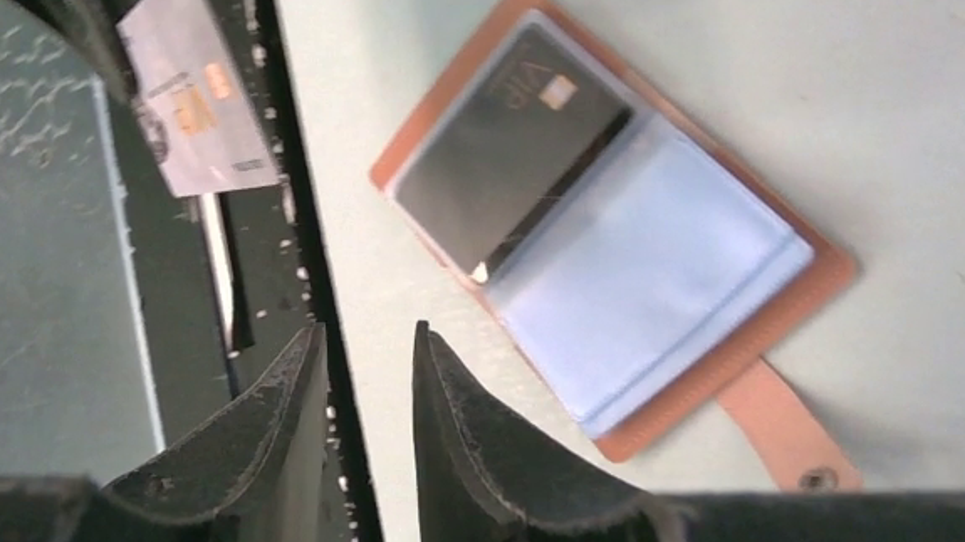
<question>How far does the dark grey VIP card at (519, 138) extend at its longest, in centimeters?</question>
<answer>8.6 cm</answer>
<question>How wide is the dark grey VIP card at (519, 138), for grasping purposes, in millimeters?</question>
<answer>55 mm</answer>
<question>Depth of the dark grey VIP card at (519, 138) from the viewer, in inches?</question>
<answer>10.7 in</answer>
